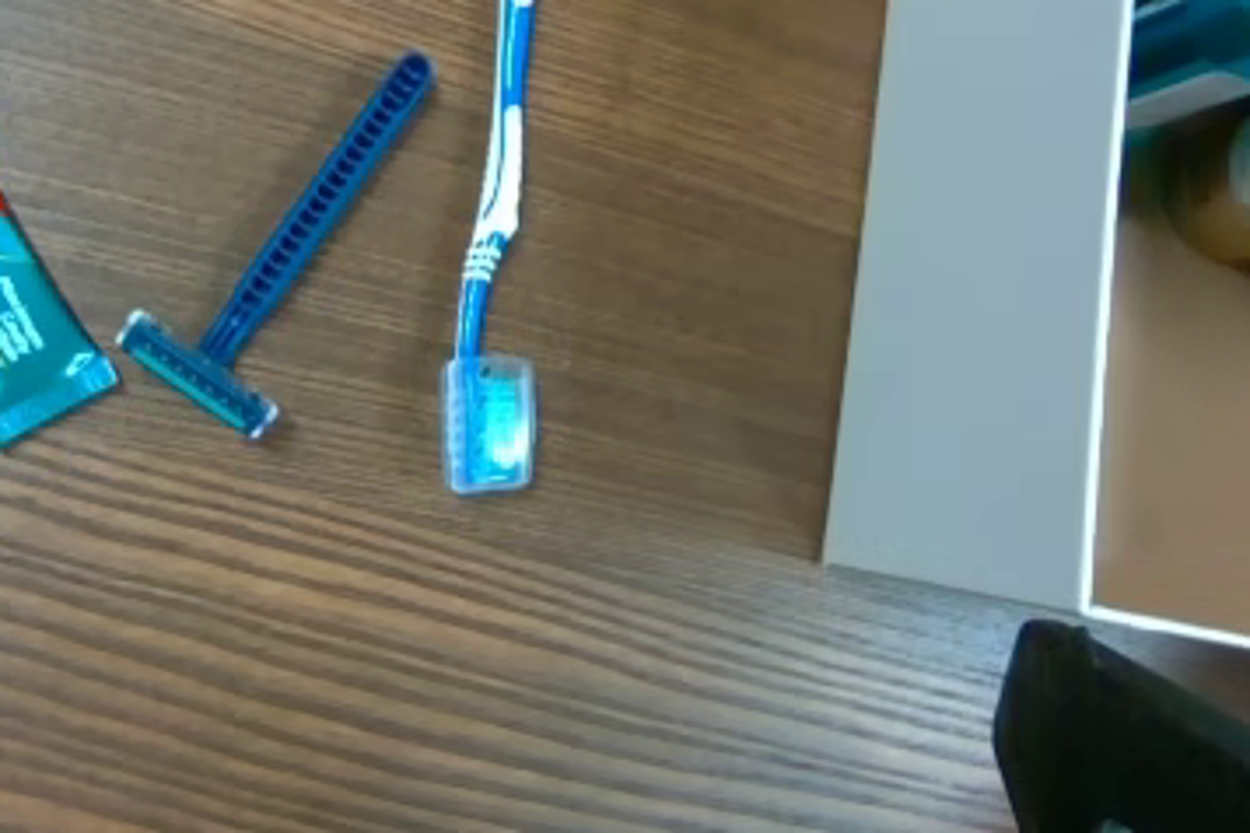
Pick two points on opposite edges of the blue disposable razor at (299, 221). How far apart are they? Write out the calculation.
True span ≈ 11.0 cm
Endpoints: (186, 392), (411, 54)
Apparent span = √((411 − 186)² + (392 − 54)²) = 406 px
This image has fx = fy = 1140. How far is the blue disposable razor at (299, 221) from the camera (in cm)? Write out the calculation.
Depth = focal length × true span / apparent span = 1140 × 11.0 / 406 = 30.9 cm
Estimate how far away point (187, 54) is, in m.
0.311
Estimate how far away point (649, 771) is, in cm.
31.4
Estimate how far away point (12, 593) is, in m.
0.281
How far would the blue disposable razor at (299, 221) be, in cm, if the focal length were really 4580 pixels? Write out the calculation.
Depth = focal length × true span / apparent span = 4580 × 11.0 / 406 = 124.1 cm
